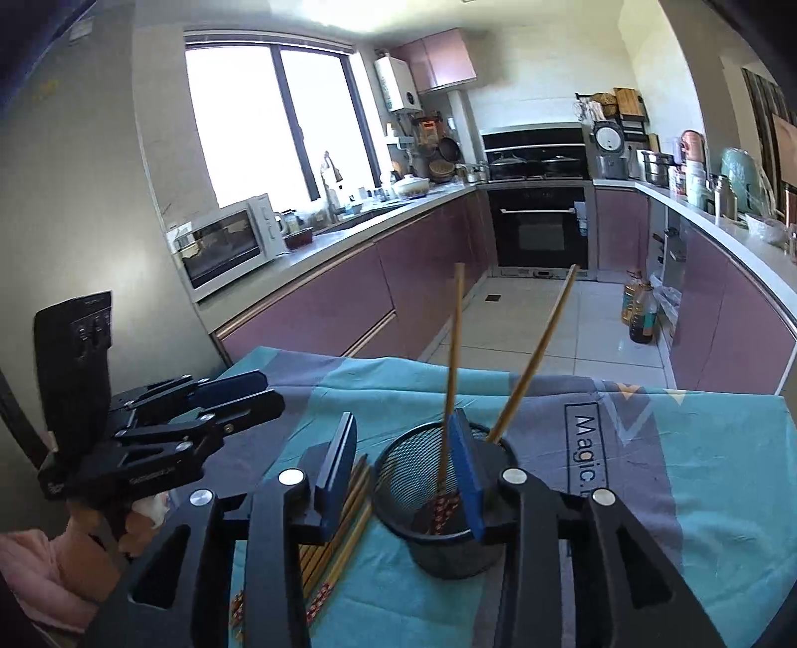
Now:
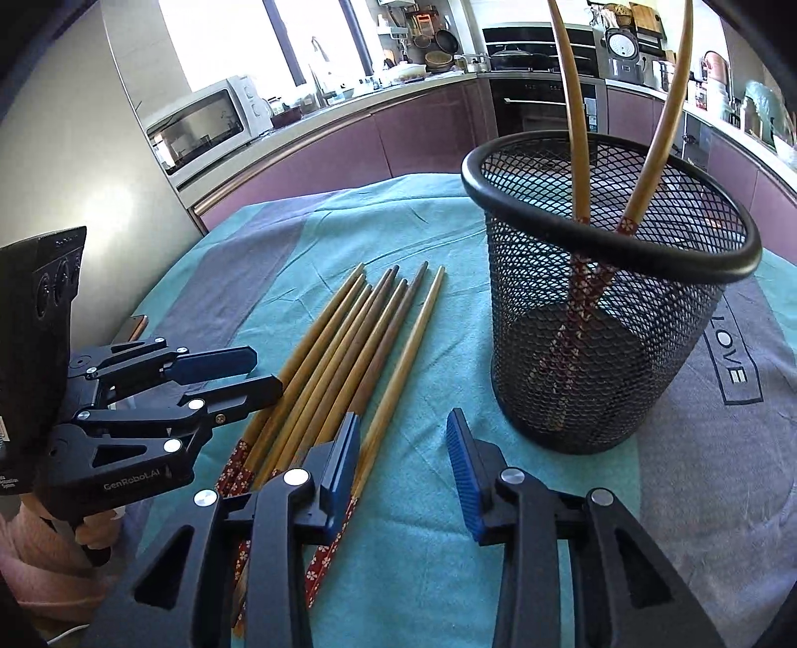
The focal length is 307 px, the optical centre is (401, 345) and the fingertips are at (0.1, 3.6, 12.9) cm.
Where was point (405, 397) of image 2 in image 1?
[362, 540]
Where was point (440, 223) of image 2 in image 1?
[399, 417]
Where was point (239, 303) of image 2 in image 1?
[261, 455]
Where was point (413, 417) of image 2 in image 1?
[365, 551]
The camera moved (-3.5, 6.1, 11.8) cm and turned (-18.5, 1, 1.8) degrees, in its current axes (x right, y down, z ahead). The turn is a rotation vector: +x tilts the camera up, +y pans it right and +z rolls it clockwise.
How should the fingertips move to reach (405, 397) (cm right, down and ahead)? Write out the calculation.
Same point in image 1: (362, 540)
Lens distortion: too large to triangulate
Estimated depth ≈ 13.3 cm
Right of the camera = (x - centre x) * depth / focal length = (405 - 401) * 13.3 / 307 = 0.2 cm
Down from the camera = (y - centre y) * depth / focal length = (397 - 345) * 13.3 / 307 = 2.3 cm
From the fingertips = (right, down, depth) - fingertips = (0.2, 2.3, 13.3) - (0.1, 3.6, 12.9) = (0.1, -1.3, 0.4) cm
Between the fingers? maybe
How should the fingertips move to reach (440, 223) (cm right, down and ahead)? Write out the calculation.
Same point in image 1: (399, 417)
Lens distortion: too large to triangulate
Estimated depth ≈ 21.0 cm
Right of the camera ≈ 2.9 cm
Down from the camera ≈ -8.9 cm
From the fingertips = (right, down, depth) - fingertips = (2.9, -8.9, 21.0) - (0.1, 3.6, 12.9) = (2.8, -12.5, 8.1) cm
Between the fingers? no
